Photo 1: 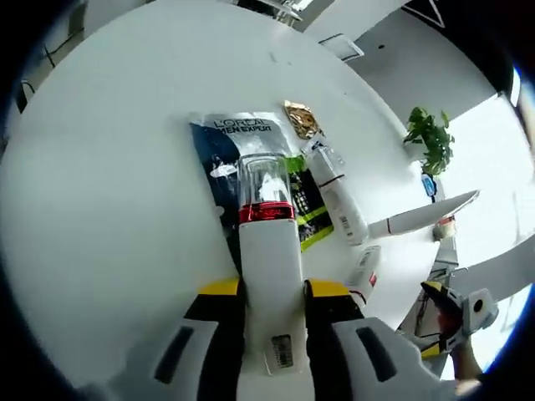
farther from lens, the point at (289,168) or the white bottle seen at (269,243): the point at (289,168)
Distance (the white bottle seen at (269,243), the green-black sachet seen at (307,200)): 9.9 centimeters
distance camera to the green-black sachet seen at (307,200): 19.4 centimeters
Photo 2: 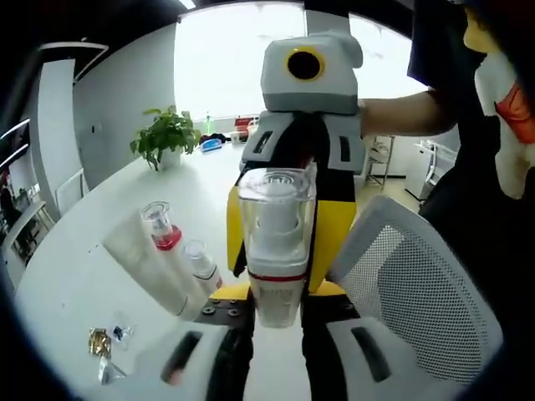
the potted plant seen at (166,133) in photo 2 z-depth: 69.1 centimeters
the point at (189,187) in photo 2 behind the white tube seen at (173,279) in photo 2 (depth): 42.3 centimeters
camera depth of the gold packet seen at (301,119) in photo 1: 24.5 centimeters
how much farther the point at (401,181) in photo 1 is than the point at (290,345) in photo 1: 37.5 centimeters
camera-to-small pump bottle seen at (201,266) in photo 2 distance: 18.6 centimeters
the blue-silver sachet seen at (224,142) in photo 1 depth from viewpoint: 16.2 centimeters
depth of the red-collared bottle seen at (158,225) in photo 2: 17.8 centimeters
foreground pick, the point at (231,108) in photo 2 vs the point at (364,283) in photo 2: the point at (364,283) in photo 2
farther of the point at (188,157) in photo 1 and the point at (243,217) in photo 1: the point at (188,157) in photo 1
